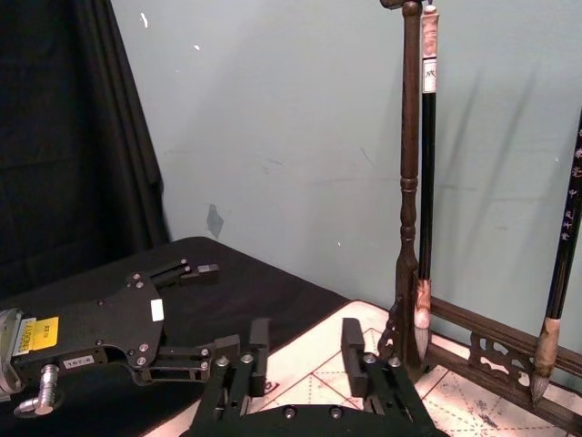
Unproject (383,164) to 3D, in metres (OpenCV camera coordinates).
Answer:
(0.106, -0.061, 0.403)

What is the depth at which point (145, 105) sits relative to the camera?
31.65 inches

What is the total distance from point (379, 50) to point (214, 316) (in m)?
0.380

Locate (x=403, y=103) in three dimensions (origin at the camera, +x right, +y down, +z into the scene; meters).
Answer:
(0.082, -0.082, 0.255)

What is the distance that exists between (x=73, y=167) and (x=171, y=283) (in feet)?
2.089

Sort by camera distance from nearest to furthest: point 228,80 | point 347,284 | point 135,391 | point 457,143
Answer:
point 457,143, point 135,391, point 347,284, point 228,80

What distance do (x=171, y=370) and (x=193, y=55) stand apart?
541 mm

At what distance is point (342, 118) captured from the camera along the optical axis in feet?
1.401

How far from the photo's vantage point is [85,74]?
0.786m

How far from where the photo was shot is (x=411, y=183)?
0.881ft

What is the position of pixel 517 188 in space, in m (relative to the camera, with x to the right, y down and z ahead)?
(0.199, -0.026, 0.308)

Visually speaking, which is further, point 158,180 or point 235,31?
point 158,180

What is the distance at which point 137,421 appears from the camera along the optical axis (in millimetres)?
330

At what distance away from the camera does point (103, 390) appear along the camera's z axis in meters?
0.371

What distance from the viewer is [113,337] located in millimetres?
246

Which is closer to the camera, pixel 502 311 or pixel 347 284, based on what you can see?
pixel 502 311

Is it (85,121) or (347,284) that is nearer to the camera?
(347,284)

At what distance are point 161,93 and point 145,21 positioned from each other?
13.7 cm

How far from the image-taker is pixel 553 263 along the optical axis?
304mm

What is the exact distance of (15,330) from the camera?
0.240 meters

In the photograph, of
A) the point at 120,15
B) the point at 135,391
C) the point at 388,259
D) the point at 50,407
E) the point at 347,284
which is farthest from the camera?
the point at 120,15

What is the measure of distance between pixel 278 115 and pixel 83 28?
56.3cm

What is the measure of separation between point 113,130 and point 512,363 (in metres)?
0.831
